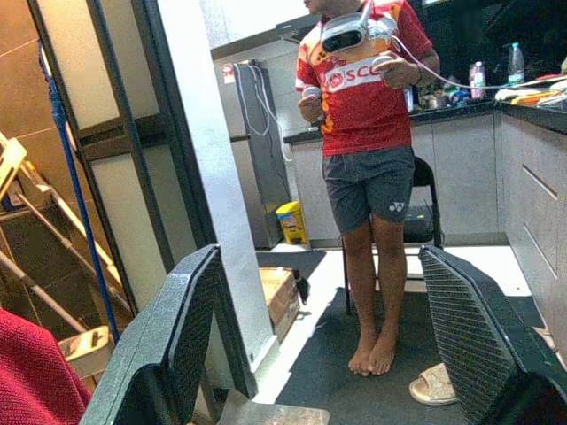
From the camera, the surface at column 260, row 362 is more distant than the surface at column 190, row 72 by 20.1 cm.
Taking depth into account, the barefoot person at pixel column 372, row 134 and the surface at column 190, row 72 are 61.2 cm apart.
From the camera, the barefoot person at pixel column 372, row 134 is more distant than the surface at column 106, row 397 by 114.0 cm.
